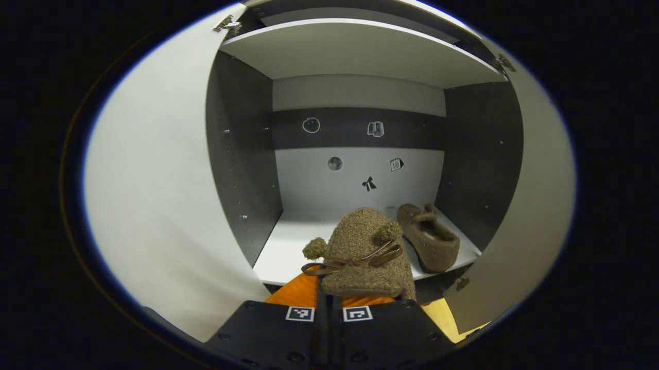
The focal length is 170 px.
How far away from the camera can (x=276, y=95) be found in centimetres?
34.7

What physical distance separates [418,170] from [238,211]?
18.08 inches

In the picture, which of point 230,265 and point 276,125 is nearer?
point 230,265

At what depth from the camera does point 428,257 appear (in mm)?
220

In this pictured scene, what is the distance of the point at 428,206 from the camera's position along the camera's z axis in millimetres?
327

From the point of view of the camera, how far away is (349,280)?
0.094m

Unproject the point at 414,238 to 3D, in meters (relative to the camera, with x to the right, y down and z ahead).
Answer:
(0.165, 0.113, 0.274)

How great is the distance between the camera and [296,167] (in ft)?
1.412

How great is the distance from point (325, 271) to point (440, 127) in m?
0.496

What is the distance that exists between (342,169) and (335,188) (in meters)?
0.064

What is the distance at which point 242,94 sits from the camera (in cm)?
21.5

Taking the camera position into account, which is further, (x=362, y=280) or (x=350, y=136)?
(x=350, y=136)

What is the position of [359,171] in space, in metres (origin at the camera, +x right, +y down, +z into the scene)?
(0.081, -0.047, 0.433)

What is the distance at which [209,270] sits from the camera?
0.405 ft

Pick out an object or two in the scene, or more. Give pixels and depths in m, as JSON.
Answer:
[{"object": "shoe cabinet", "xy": [242, 154], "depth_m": 0.246}, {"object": "fuzzy brown shoe", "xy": [360, 254], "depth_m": 0.116}]

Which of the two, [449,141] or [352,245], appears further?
[449,141]

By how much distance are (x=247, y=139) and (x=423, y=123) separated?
1.422 ft

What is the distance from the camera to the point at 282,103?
357 millimetres
